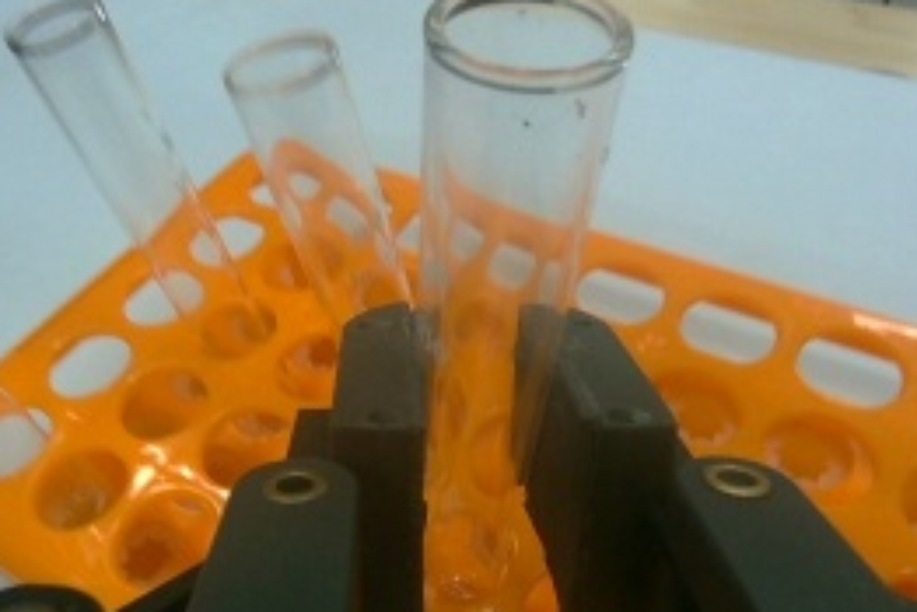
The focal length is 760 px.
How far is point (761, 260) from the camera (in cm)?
22.7
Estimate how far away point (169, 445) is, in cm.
14.4
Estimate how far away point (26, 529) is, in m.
0.135
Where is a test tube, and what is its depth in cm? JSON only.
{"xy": [285, 71], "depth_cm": 9.5}
